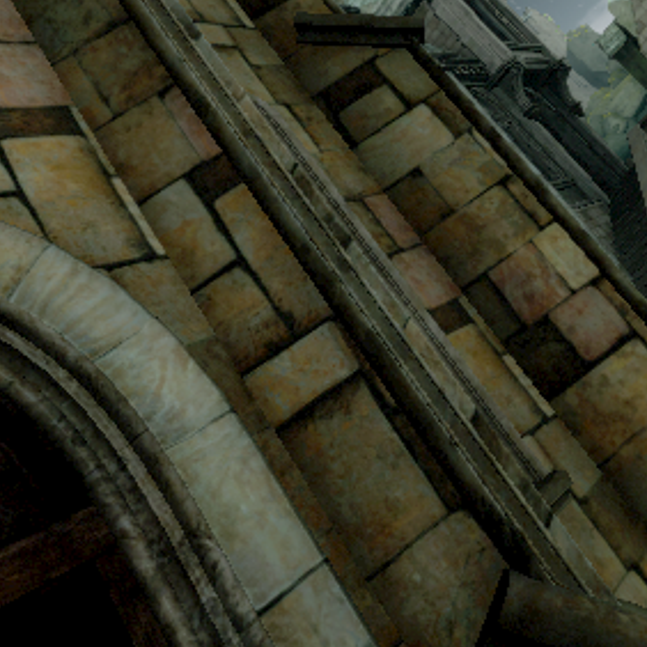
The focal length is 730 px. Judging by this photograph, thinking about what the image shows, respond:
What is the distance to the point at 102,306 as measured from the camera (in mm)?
2844

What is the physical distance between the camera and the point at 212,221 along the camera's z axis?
10.6 ft

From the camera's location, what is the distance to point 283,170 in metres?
3.36

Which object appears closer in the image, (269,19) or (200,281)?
(200,281)

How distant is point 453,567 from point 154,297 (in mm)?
1531

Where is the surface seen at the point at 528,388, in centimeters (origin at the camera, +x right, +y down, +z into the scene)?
(131, 37, 472)

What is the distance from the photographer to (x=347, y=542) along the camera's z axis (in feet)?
9.46

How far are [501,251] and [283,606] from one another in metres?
3.09

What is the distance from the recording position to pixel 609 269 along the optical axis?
4.81 metres

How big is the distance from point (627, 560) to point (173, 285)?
2969 mm

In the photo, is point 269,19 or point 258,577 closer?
point 258,577

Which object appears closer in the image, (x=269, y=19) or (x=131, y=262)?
(x=131, y=262)

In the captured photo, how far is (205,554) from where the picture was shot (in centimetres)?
248

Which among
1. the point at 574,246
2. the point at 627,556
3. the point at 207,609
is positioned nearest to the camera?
the point at 207,609

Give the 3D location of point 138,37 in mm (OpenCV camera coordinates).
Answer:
(-909, -1420, 3484)

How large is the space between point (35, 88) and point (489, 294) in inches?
120

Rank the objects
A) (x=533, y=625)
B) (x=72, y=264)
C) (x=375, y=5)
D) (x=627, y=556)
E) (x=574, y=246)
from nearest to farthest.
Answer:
1. (x=533, y=625)
2. (x=72, y=264)
3. (x=627, y=556)
4. (x=574, y=246)
5. (x=375, y=5)

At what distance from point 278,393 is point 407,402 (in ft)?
1.69

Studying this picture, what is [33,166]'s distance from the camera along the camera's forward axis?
10.2 feet

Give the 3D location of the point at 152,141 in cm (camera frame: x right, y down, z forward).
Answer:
(-79, -86, 335)

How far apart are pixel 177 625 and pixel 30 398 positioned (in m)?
0.84

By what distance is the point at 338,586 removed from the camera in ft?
8.90

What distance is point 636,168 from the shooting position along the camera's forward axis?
20811 millimetres
